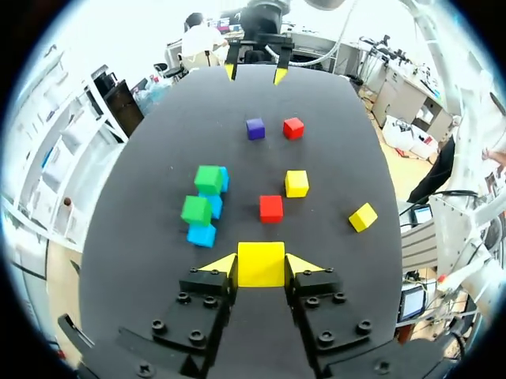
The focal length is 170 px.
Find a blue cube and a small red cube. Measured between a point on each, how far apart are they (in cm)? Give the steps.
Blue cube: at (201, 236), depth ~ 21.1 cm
Small red cube: at (271, 204), depth ~ 23.2 cm
Gap across the image ~ 10.5 cm
Depth gap = 23.2 - 21.1 = 2.1 cm
Distance = sqrt(gap across the image**2 + depth gap**2) = sqrt(10.5**2 + 2.1**2) = 10.7 cm
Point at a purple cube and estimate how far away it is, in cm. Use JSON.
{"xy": [255, 125], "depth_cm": 30.6}
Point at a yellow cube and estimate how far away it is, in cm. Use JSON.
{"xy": [261, 260], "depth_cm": 10.4}
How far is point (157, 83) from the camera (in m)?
1.334
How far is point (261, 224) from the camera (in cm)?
25.1
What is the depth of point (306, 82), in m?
0.458
